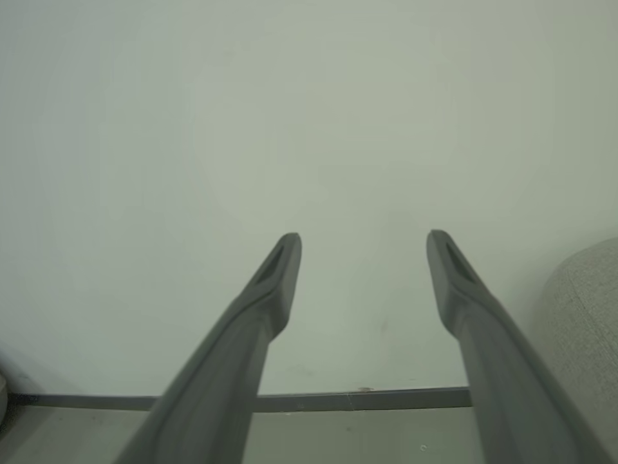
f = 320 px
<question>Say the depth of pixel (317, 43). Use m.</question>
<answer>~0.304 m.</answer>
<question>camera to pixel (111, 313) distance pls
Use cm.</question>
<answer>~62.4 cm.</answer>
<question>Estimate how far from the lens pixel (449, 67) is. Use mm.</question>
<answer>~276 mm.</answer>
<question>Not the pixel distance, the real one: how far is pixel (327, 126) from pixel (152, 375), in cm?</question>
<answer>~64.5 cm.</answer>
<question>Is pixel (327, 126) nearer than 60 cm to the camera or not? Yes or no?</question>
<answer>Yes.</answer>
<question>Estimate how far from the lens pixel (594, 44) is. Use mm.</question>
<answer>~231 mm.</answer>
